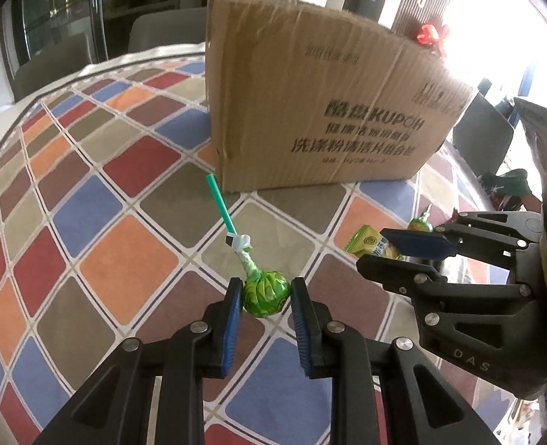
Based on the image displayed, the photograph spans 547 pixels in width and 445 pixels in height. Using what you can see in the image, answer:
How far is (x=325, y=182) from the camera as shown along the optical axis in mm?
208

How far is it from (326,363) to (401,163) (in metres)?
0.212

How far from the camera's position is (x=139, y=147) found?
0.681 feet

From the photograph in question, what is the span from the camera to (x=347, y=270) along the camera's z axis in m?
0.171

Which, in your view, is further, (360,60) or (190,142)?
(190,142)

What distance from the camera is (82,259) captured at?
0.447 feet

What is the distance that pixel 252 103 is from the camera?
0.116 metres

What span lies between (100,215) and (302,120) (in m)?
0.181

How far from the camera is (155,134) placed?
0.726 ft

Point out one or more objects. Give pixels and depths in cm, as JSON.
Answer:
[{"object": "cardboard box", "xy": [318, 96], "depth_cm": 12.0}, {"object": "table", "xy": [120, 256], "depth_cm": 14.6}, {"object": "green lollipop", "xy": [266, 297], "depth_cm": 10.5}]

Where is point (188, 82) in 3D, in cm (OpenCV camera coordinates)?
(-13.3, -22.3, 29.9)

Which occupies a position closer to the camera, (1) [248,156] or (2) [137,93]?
(1) [248,156]

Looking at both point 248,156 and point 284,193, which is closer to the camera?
point 248,156

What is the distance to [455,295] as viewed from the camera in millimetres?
77

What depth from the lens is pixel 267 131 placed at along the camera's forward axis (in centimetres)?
13.8

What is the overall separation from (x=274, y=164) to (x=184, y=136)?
0.401 ft

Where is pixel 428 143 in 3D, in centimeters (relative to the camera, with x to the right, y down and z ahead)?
(15.7, -7.9, 18.3)

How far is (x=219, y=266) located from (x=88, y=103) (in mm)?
370
